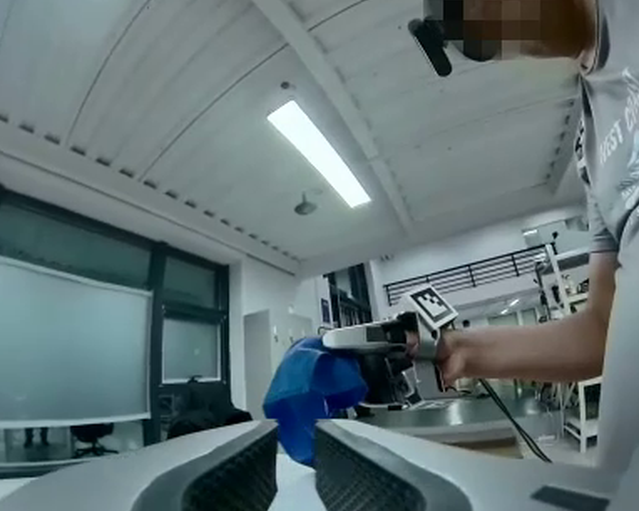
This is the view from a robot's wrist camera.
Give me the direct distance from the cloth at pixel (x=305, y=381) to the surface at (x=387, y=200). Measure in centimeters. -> 301.5 cm
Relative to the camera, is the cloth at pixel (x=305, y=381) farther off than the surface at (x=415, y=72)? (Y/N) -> N
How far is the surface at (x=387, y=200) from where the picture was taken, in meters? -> 3.018 m
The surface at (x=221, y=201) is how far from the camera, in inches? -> 105.5 in
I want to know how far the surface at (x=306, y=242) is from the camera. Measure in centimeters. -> 378.1 cm
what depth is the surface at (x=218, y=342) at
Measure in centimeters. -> 286.9 cm
